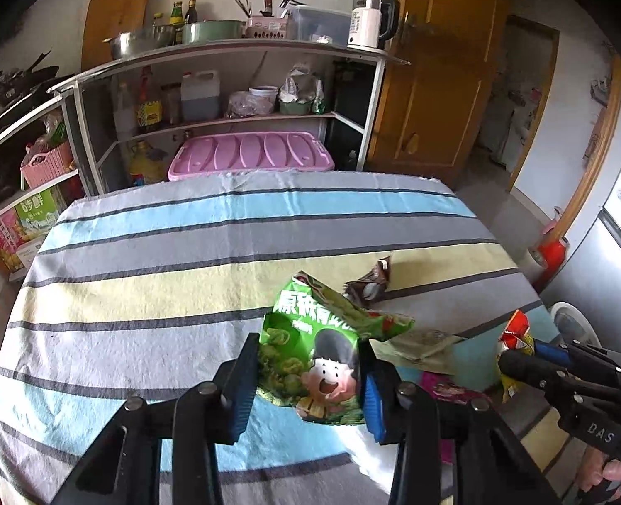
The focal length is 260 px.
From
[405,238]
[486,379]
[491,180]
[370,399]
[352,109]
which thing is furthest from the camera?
[491,180]

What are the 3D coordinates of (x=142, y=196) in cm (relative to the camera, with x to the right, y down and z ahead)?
(-19.7, -7.0, 25.1)

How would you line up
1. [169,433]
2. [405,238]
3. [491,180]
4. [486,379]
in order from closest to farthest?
[169,433], [486,379], [405,238], [491,180]

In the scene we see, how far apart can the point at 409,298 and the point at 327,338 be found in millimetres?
122

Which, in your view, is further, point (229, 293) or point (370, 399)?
point (229, 293)

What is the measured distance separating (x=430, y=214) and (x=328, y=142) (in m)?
1.08

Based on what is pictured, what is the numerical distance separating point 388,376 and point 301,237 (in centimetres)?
16.2

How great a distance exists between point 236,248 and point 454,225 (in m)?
0.25

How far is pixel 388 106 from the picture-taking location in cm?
95.2

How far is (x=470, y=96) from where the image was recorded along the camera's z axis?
1.00 metres

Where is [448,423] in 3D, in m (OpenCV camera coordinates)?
(0.044, 0.053, 0.059)

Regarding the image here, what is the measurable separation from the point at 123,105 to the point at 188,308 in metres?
0.99

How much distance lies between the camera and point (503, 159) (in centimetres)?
258.9

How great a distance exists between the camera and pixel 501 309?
19.1 cm

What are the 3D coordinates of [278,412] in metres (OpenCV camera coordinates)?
(-0.018, 0.088, 0.120)

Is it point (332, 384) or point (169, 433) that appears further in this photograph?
point (332, 384)

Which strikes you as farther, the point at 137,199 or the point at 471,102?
the point at 471,102

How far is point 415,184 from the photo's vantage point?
1.111ft

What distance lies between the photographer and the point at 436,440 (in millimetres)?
47

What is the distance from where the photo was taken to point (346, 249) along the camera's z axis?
223 millimetres

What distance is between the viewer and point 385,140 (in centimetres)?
107.3

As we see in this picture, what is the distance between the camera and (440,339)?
0.495 ft

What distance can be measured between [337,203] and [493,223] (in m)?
1.61
